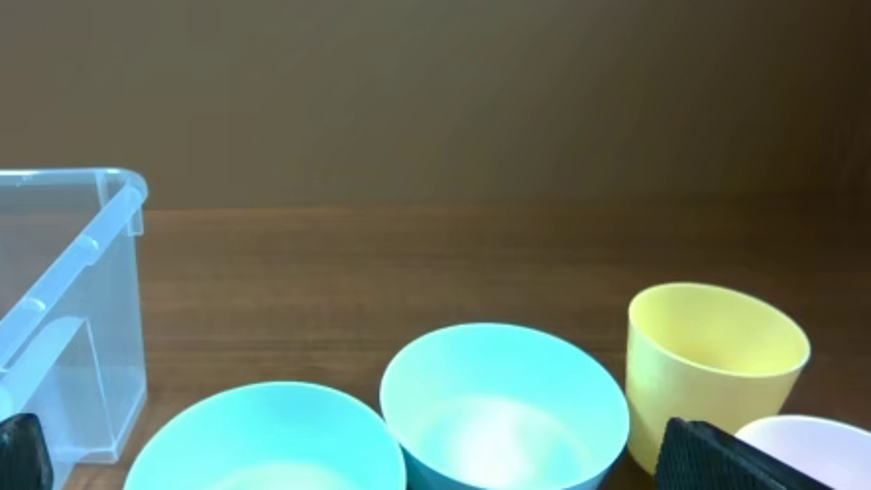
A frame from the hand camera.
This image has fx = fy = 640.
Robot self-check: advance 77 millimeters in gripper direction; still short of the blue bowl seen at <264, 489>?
Yes.
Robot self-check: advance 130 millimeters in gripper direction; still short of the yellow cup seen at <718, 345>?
Yes.
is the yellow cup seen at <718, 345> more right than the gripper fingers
Yes.
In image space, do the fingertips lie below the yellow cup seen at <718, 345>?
Yes.
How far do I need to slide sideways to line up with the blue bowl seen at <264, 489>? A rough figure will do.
The arm's lateral step to align the jaws with the blue bowl seen at <264, 489> is 5 centimeters to the left.
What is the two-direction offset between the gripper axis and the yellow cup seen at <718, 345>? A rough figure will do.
To center the yellow cup seen at <718, 345> on the tool axis, the gripper moves 18 centimeters to the right and 13 centimeters down.
